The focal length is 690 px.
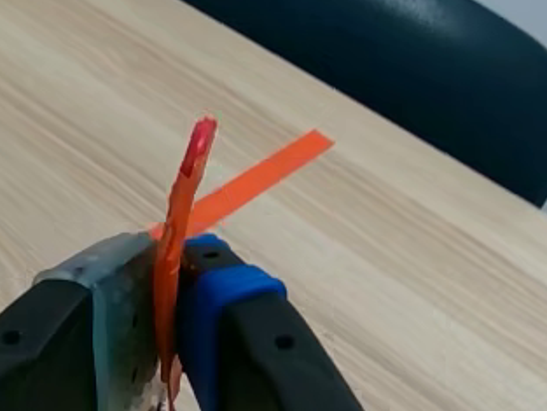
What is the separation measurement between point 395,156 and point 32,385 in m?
0.436

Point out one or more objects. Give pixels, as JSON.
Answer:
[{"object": "orange-red tag", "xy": [189, 174]}]

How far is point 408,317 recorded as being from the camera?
0.379 metres

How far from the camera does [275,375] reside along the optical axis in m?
0.081

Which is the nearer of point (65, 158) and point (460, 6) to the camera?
point (65, 158)

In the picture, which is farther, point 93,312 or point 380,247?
point 380,247

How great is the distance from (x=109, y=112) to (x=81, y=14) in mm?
132

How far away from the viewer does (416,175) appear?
1.595 feet

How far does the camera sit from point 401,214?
0.448 m

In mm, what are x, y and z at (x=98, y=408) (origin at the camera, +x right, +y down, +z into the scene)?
(-27, 32, 104)

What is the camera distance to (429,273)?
0.411 m

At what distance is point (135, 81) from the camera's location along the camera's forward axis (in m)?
0.486

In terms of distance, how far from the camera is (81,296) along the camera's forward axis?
0.096 metres

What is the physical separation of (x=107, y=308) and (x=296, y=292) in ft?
0.894

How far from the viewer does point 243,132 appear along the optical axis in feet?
1.553

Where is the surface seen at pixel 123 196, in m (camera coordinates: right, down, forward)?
(-0.087, -0.005, 0.393)

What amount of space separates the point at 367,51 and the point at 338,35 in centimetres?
2.9

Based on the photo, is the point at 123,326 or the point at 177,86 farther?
the point at 177,86
